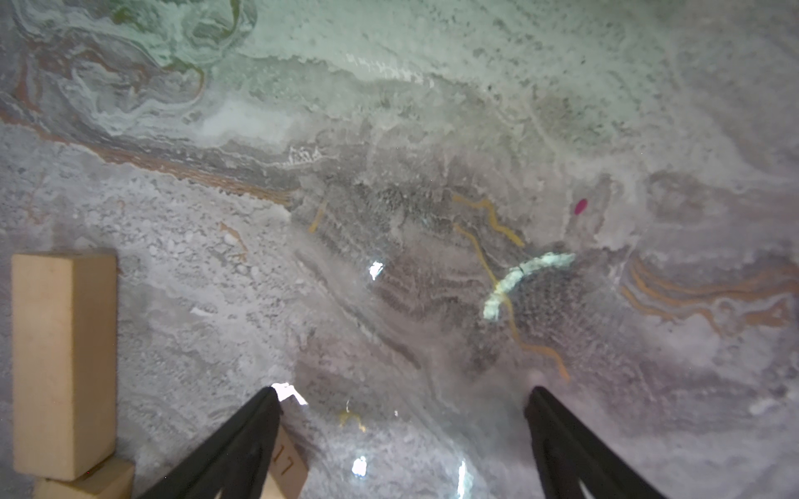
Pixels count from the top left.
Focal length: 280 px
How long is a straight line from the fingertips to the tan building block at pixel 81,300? My estimate: 4.6 in.
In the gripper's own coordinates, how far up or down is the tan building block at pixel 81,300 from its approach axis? The gripper should go 1.1 in up.
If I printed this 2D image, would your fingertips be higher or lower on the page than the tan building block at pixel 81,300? In the 2D image, the fingertips appear lower than the tan building block at pixel 81,300.
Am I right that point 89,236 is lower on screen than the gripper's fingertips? No.
